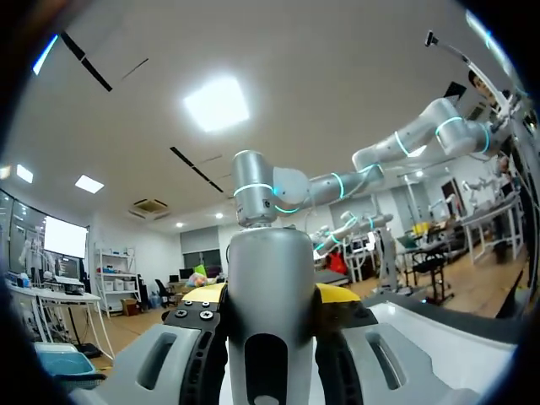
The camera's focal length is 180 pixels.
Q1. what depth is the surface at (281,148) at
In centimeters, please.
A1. 268.5 cm.

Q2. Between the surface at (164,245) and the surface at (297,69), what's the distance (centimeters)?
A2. 583.9 cm.

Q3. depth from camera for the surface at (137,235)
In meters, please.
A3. 4.015 m.

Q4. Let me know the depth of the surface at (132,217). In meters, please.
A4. 3.731 m.

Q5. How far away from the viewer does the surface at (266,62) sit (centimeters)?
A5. 128.6 cm.

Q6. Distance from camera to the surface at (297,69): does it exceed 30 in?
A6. Yes.

